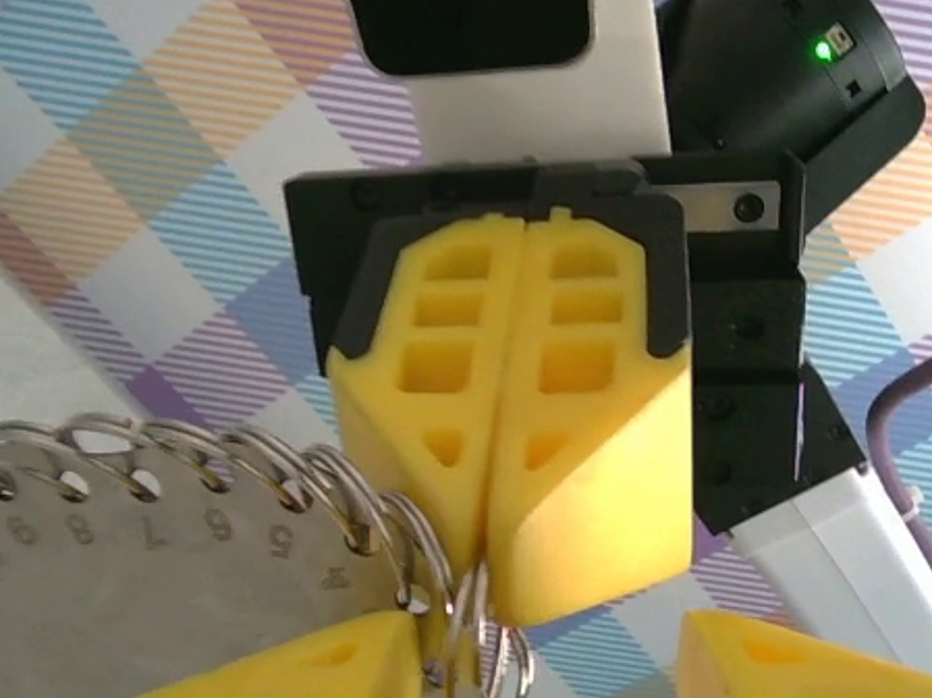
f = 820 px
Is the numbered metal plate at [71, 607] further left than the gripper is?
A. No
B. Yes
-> B.
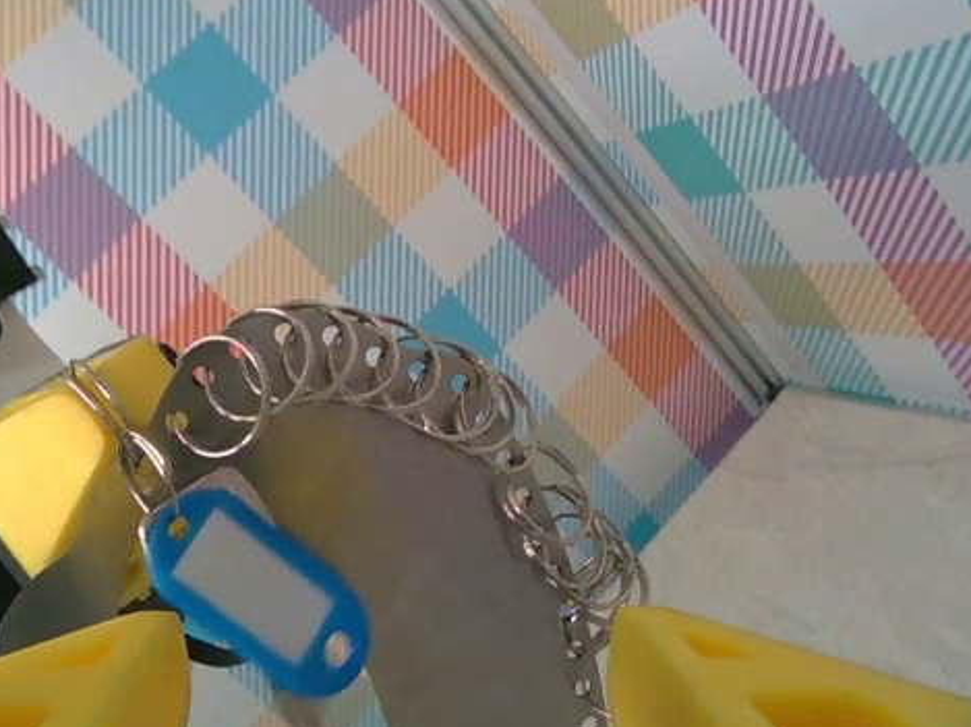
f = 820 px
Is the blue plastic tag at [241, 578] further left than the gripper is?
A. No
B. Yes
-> B.
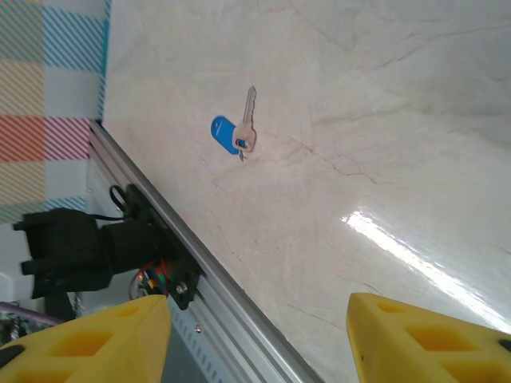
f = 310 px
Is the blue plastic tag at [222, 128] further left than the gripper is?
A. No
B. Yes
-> B.
